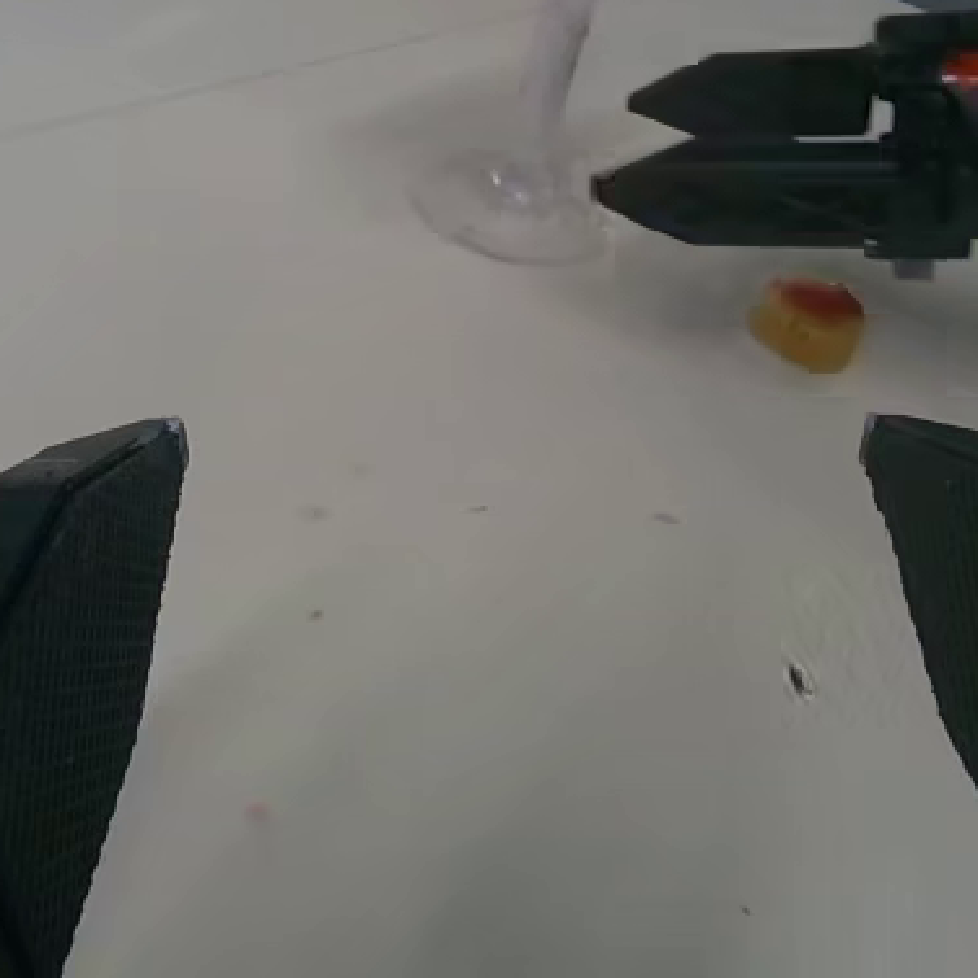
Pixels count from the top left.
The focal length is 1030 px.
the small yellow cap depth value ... 29.3 centimetres
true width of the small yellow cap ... 3.1 centimetres
